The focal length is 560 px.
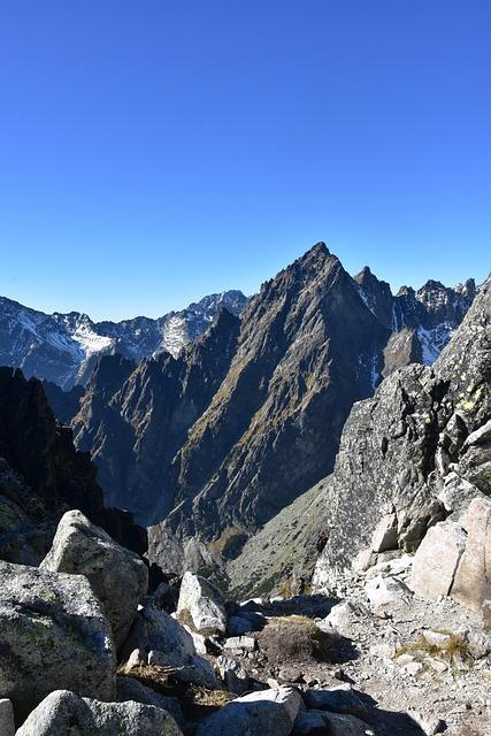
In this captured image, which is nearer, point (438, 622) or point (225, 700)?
point (225, 700)

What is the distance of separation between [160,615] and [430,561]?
44.4ft

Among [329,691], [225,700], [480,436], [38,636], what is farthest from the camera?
[480,436]

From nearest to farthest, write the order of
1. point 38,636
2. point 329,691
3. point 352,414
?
1. point 38,636
2. point 329,691
3. point 352,414

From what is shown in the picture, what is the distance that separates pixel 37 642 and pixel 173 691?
448 cm

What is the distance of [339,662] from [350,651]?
3.44 ft

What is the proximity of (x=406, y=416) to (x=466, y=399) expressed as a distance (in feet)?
14.7

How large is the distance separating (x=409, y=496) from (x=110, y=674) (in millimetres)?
28611

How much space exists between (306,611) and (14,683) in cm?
2077

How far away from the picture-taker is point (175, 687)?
13.1 m

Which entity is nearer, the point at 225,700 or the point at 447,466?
the point at 225,700

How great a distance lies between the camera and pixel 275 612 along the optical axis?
1113 inches

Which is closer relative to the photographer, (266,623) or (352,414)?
(266,623)

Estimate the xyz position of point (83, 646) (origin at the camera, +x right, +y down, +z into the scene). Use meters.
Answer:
(-2.98, 5.13, 10.33)

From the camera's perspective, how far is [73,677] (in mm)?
9875

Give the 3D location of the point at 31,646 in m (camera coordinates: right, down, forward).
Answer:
(-3.76, 4.90, 9.86)

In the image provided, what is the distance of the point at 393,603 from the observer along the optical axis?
81.0ft

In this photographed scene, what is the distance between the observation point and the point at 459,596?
2311cm

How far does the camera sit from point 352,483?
137ft

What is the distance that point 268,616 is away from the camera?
26.2m

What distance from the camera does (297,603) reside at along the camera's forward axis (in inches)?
1155

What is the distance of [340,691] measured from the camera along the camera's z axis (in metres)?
16.1

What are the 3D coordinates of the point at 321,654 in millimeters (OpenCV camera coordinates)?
(2862, 10818, 21156)
